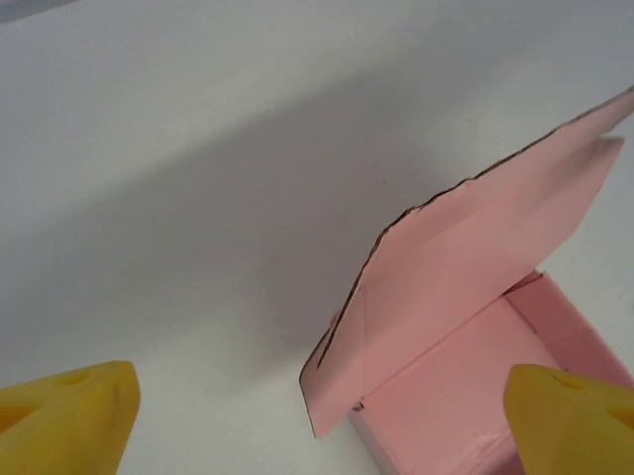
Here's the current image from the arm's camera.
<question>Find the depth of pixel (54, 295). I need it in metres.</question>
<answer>0.232 m</answer>
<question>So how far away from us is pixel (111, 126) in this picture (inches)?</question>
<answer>10.9 in</answer>
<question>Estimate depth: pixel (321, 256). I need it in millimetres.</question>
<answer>271 mm</answer>
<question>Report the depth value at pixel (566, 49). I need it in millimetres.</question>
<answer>401 mm</answer>
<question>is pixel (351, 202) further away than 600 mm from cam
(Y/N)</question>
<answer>N</answer>
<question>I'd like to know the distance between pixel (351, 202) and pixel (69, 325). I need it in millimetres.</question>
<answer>200 mm</answer>
